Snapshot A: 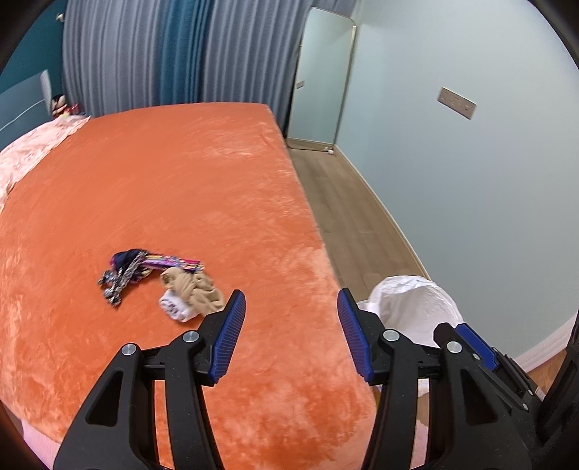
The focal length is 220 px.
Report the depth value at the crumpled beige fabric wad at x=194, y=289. roughly 12 inches
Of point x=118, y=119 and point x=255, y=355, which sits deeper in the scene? point x=118, y=119
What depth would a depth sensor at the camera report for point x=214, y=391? roughly 10 inches
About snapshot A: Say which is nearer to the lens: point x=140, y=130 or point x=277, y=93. point x=140, y=130
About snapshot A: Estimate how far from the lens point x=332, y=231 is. roughly 51 inches
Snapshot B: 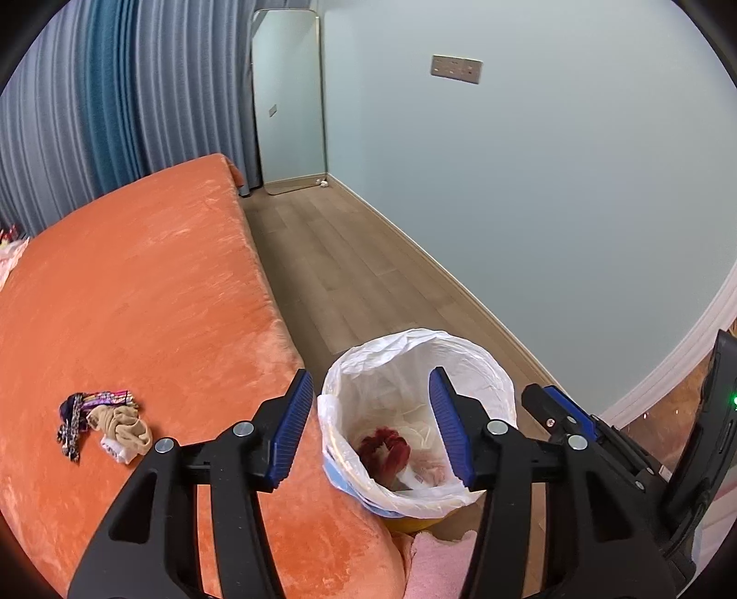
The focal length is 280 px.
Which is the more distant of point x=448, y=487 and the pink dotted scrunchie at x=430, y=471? the pink dotted scrunchie at x=430, y=471
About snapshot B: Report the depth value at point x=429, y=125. roughly 40 inches
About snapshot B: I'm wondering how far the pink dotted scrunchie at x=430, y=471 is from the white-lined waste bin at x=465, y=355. roughly 8 inches
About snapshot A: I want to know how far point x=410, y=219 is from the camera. roughly 48 inches
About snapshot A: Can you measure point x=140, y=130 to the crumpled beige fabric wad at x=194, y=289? roughly 40 inches
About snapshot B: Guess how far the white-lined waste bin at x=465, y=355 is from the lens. roughly 16 inches
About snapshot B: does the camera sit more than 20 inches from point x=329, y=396 no
